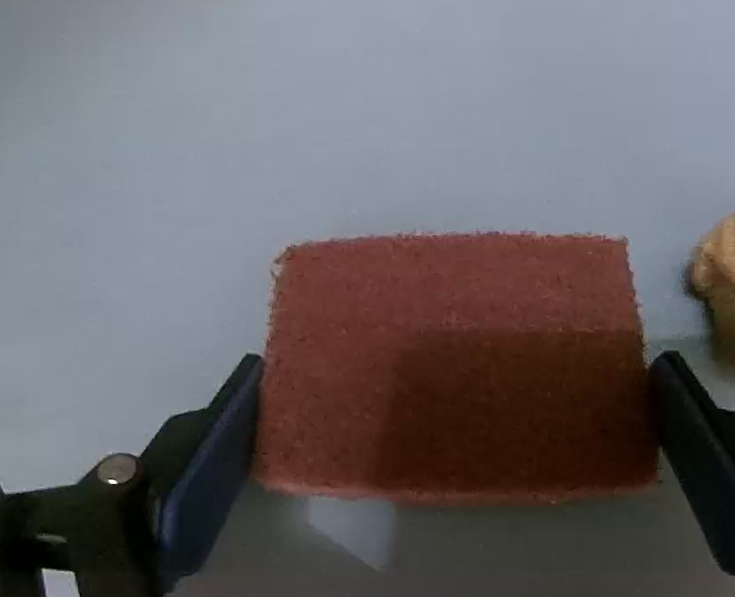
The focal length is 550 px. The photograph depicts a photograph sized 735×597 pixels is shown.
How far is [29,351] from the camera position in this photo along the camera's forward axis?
0.134 m

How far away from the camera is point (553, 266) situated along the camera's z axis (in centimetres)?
11.6

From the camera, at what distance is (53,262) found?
14.7 centimetres

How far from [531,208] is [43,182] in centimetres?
15.7

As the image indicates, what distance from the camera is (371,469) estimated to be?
0.104 meters

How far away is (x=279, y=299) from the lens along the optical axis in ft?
0.400

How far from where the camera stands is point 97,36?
197mm

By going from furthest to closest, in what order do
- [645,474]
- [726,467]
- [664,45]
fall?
[664,45] → [645,474] → [726,467]

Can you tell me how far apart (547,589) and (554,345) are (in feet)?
0.173

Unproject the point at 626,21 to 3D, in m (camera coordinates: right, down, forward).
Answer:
(0.099, -0.105, 0.176)

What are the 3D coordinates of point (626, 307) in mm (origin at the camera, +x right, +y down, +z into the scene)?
(55, 3, 110)

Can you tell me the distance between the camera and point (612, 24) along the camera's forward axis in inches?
6.90

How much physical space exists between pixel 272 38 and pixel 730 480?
0.190 metres

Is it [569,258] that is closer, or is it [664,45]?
[569,258]

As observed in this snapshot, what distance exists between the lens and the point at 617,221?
13.7 cm

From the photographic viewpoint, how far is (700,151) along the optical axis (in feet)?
0.478

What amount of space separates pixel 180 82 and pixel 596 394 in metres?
0.164

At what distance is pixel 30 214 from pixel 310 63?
0.355ft

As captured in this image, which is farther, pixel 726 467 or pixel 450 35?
pixel 450 35

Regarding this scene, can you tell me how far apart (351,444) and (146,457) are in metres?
0.040

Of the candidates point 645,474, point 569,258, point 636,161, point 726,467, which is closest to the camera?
point 726,467

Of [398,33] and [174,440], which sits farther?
[398,33]

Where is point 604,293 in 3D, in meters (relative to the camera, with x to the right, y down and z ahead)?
(0.051, 0.000, 0.112)
